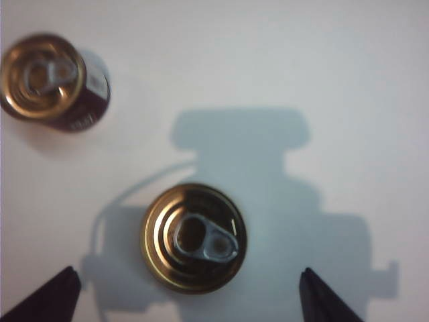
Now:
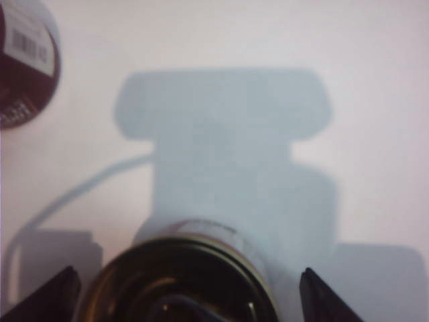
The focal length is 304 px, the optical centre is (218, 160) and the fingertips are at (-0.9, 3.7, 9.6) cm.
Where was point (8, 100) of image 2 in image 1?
[83, 113]
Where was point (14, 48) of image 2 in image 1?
[90, 85]
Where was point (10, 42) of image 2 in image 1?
[89, 81]
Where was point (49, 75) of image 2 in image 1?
[105, 99]
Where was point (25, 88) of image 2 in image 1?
[93, 106]
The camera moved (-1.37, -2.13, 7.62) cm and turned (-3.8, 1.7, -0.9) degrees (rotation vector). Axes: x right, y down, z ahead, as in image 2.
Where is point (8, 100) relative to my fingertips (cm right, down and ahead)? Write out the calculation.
In image 1: (83, 113)
Lens distortion: small
Corrected for the turn = (83, 113) rotated by (3.8, -1.7, 0.9) degrees = (71, 89)
Shift in x = 71 − 8 = 63 px
Pixels from centre = 71 − 218 = -147 px
Depth = (focal length × move right − pixels from centre × move ahead) ÷ shift = (304 × (-1.37) − (-147) × 7.62) ÷ 63 = (-416.48 − (-1120.14)) ÷ 63 = 703.66 ÷ 63 = 11.2 cm
Right of the camera = (x − centre x) × depth ÷ focal length = (8 − 218) × 11.2 ÷ 304 = -7.7 cm
Down from the camera = (y − centre y) × depth ÷ focal length = (100 − 160) × 11.2 ÷ 304 = -2.2 cm
From the fingertips = (right, down, depth) − fingertips = (-7.7, -2.2, 11.2) − (-0.9, 3.7, 9.6) = (-6.8, -5.9, 1.6) cm
Between the fingers? no
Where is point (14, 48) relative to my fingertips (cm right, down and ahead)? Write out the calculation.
In image 1: (90, 85)
Lens distortion: small
Corrected for the turn = (90, 85) rotated by (3.8, -1.7, 0.9) degrees = (78, 60)
Shift in x = 78 − 14 = 64 px
Pixels from centre = 78 − 218 = -140 px
Depth = (focal length × move right − pixels from centre × move ahead) ÷ shift = (304 × (-1.37) − (-140) × 7.62) ÷ 64 = (-416.48 − (-1066.8)) ÷ 64 = 650.32 ÷ 64 = 10.2 cm
Right of the camera = (x − centre x) × depth ÷ focal length = (14 − 218) × 10.2 ÷ 304 = -6.8 cm
Down from the camera = (y − centre y) × depth ÷ focal length = (48 − 160) × 10.2 ÷ 304 = -3.8 cm
From the fingertips = (right, down, depth) − fingertips = (-6.8, -3.8, 10.2) − (-0.9, 3.7, 9.6) = (-5.9, -7.5, 0.6) cm
Between the fingers? no
